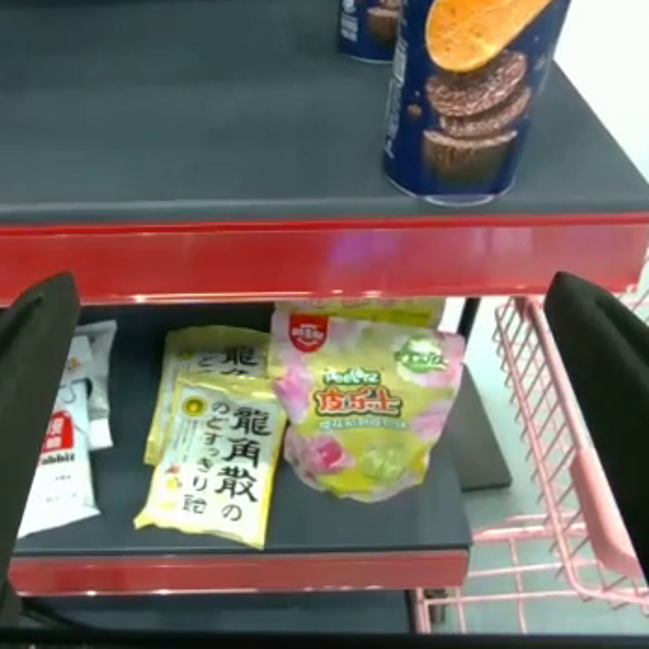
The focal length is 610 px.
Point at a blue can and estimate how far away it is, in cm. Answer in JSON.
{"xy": [469, 82], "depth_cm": 24.9}
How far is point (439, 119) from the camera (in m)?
0.262
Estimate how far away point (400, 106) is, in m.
0.273
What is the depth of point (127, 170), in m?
0.321
